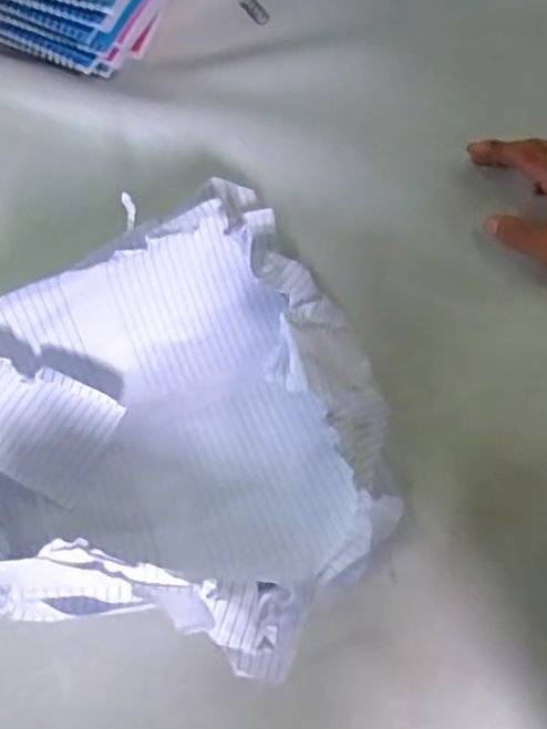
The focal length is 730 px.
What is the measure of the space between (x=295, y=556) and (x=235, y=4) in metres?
0.45

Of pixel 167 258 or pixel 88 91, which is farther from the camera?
pixel 88 91

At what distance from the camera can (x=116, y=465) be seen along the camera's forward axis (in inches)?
18.52

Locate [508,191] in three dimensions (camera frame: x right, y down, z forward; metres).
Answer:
(0.172, -0.128, 0.522)

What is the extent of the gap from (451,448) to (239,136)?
274 millimetres

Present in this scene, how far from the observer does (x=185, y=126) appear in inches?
21.44

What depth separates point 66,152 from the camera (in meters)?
0.54

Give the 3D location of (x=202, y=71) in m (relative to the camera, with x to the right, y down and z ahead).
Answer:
(-0.057, -0.236, 0.567)

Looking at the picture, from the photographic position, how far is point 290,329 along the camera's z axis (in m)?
0.43

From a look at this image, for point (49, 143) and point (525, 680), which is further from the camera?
point (49, 143)

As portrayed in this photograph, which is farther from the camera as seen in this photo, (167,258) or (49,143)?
(49,143)

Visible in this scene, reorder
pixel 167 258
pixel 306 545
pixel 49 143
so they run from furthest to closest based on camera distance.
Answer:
pixel 49 143, pixel 167 258, pixel 306 545

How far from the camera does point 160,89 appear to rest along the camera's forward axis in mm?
562

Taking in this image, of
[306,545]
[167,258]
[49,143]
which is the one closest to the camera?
[306,545]

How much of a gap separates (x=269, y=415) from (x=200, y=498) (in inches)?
2.70

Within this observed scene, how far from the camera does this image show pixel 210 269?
1.578 feet

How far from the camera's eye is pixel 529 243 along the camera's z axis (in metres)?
0.48

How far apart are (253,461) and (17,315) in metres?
0.17

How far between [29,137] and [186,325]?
20.2cm

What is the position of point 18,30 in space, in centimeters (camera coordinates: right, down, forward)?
(-19.4, -25.7, 54.1)

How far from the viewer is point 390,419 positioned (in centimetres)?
47.6

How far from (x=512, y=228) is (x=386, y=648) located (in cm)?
27.9

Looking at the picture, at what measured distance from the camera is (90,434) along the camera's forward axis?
463 mm
